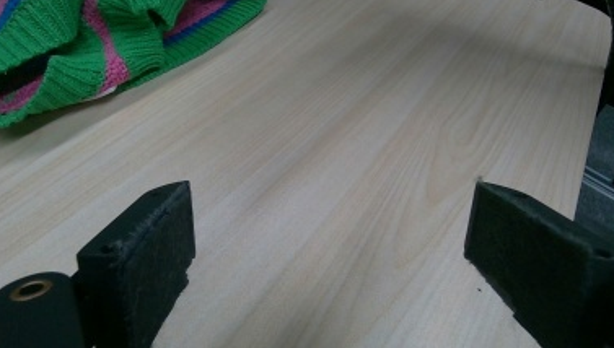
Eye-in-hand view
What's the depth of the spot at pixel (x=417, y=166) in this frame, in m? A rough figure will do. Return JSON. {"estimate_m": 0.20}
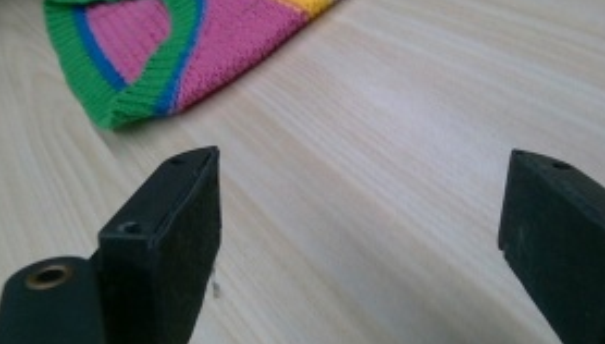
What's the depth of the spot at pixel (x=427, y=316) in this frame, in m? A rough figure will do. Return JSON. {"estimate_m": 0.13}
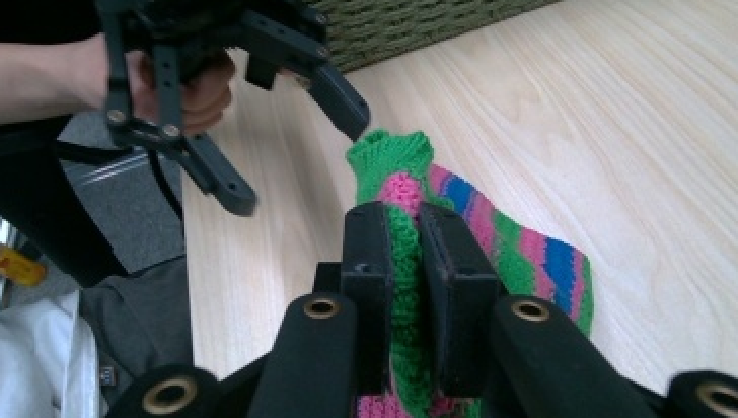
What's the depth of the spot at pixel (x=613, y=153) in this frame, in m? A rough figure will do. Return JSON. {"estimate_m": 0.27}
